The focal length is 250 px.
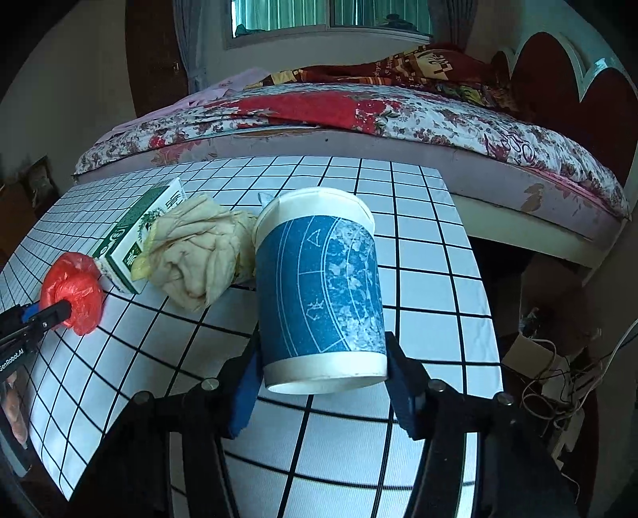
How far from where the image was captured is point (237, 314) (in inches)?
6.47

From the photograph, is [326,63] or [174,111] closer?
[174,111]

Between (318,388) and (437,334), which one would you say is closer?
(318,388)

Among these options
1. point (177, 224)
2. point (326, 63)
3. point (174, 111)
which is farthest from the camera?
point (326, 63)

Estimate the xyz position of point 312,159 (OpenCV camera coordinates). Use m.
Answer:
(-0.013, -0.178, 0.348)

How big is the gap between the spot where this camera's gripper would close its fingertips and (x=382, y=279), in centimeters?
7.5

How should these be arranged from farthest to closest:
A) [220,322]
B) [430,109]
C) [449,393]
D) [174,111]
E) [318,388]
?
[174,111], [430,109], [220,322], [318,388], [449,393]

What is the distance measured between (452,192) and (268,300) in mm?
455

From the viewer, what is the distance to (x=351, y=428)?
0.110 m

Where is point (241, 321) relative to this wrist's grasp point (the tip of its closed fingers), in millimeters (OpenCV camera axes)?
(-56, -4, 31)

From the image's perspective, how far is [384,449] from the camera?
0.100 m

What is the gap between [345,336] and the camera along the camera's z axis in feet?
0.271

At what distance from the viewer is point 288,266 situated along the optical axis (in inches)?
3.78

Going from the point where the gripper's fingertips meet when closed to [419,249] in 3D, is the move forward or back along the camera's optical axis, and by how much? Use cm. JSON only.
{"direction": "forward", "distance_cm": 7.1}

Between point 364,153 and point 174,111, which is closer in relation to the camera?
point 364,153

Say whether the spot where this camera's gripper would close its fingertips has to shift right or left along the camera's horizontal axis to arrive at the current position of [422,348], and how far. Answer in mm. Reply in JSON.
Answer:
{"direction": "right", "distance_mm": 62}

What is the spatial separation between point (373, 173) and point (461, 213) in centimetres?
26.4

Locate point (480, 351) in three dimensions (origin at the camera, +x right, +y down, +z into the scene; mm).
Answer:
(105, 51, 131)

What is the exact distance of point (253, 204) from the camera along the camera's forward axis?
0.264 m

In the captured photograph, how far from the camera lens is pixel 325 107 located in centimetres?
37.1

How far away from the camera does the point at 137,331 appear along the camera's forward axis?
0.505ft

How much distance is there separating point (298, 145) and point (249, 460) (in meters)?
0.452

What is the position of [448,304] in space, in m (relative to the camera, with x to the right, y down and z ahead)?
(0.092, 0.021, 0.159)

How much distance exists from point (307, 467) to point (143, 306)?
180 mm

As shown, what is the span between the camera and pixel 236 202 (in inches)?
10.67

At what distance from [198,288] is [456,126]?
46.2 cm

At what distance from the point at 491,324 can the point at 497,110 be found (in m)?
1.145
